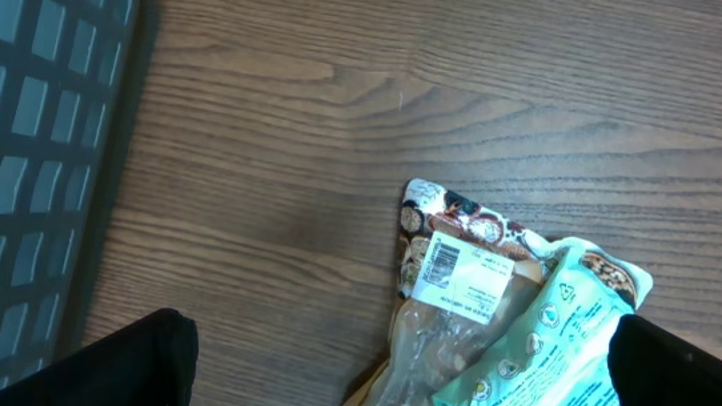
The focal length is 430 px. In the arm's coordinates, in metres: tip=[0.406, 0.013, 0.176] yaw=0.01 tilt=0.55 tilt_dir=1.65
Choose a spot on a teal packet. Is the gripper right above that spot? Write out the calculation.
Teal packet: at (538, 378)
Where the gripper would land: (406, 267)
Offset right in the image: about 0.068 m
Offset up in the image: about -0.055 m
Image right, in the arm's axes = (cos(yaw), sin(yaw)) = (cos(0.01), sin(0.01)) = (1.000, 0.010)
Image up, in the arm's axes = (-sin(yaw), cos(yaw)) = (-0.010, 1.000)
Move = offset right * image right + offset up * image up = 0.068 * (1.000, 0.010) + (-0.055) * (-0.010, 1.000) = (0.069, -0.054) m
Target = tip + move = (0.406, 0.013) + (0.069, -0.054) = (0.475, -0.041) m
Distance to move = sqrt(0.069^2 + (-0.054)^2) = 0.088 m
Lined up (within 0.02 m)? 0.088 >= 0.02, so no
